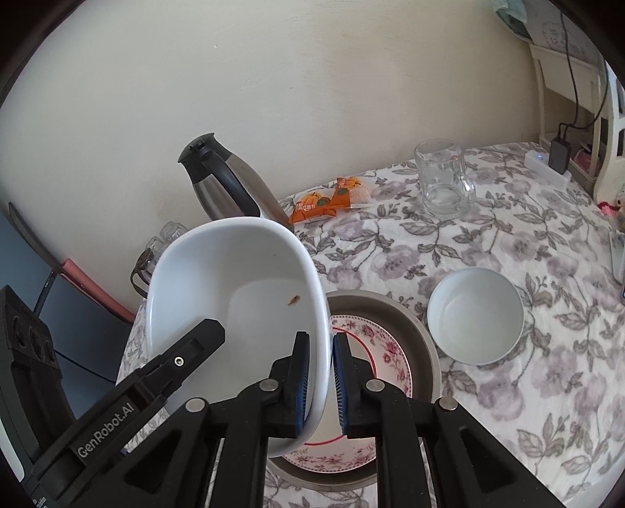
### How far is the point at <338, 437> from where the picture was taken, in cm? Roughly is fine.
The camera is 21 cm from the point at <338, 437>.

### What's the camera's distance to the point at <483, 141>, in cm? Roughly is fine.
It's roughly 43 cm from the lens.

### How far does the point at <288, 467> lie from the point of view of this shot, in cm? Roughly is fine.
It's roughly 19 cm from the lens.

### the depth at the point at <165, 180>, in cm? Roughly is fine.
That's 58 cm.

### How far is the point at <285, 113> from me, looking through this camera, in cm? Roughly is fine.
45 cm or so.

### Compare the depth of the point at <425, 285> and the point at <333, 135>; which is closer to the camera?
Looks like the point at <425, 285>.

